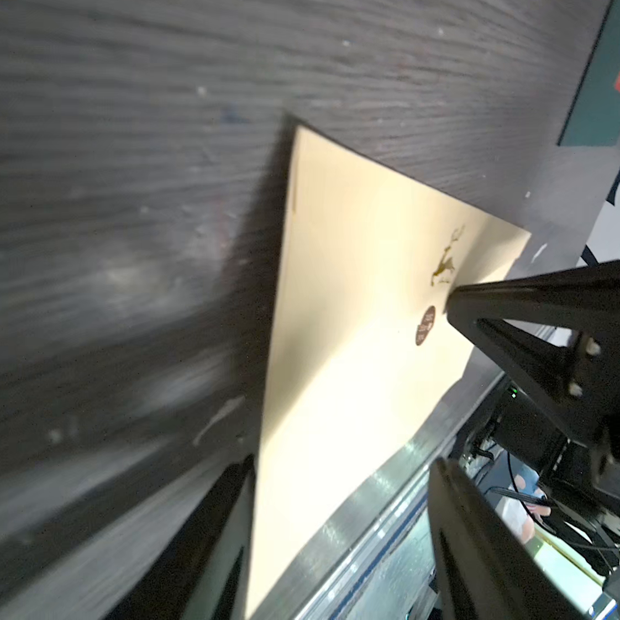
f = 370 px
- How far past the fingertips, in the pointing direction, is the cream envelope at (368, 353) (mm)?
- About 54 mm.
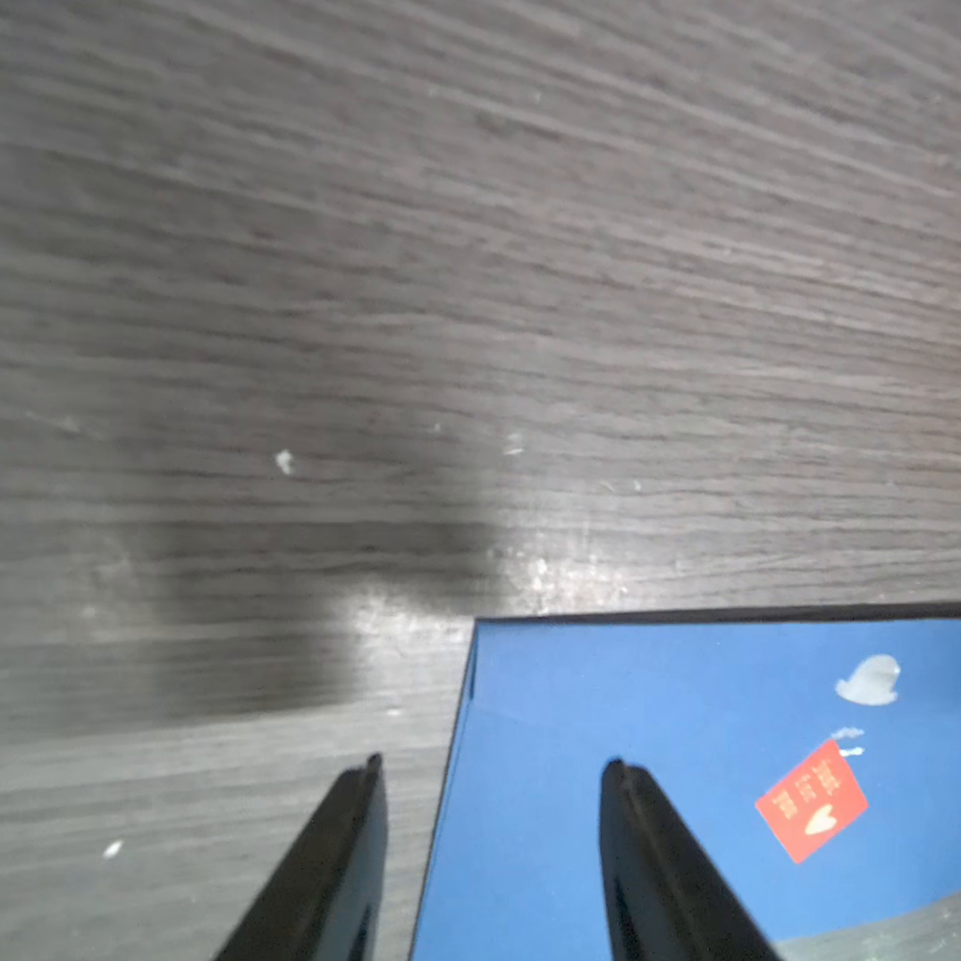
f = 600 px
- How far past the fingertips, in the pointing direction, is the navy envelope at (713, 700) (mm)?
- About 38 mm.
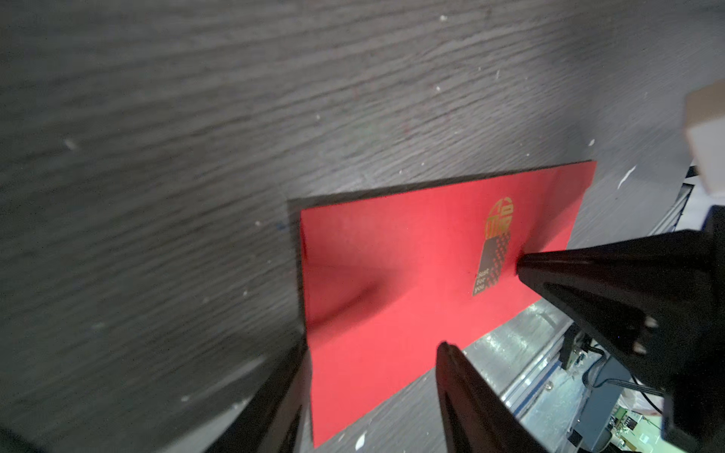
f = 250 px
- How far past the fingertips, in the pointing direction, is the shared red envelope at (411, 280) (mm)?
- About 28 mm.
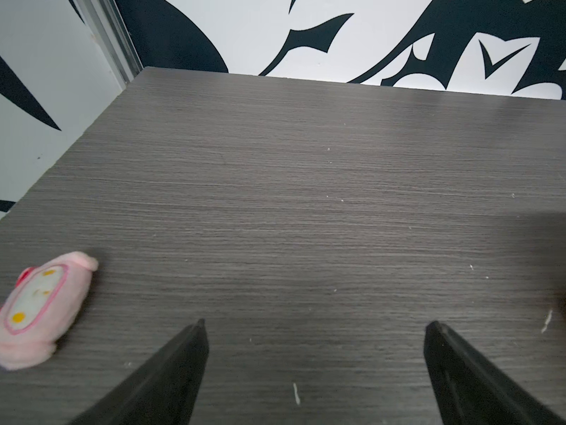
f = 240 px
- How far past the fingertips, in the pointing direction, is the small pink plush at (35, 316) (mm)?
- About 31 mm.
